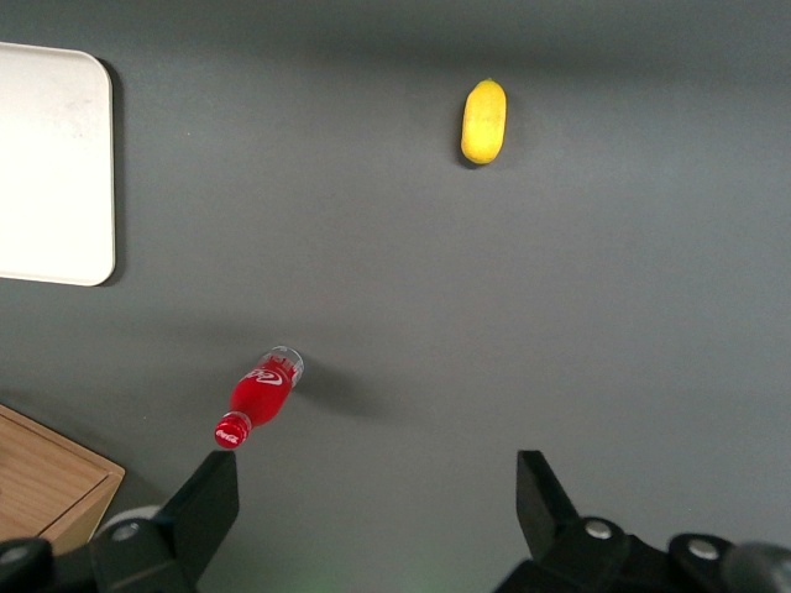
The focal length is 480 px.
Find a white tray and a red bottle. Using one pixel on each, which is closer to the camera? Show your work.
White tray: pixel (56, 93), depth ≈ 54.4 cm
Red bottle: pixel (260, 395), depth ≈ 48.3 cm
Compare the depths: 48.3 < 54.4
Answer: red bottle
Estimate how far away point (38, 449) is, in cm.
59.2
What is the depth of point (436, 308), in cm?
59.9
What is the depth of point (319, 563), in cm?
67.3
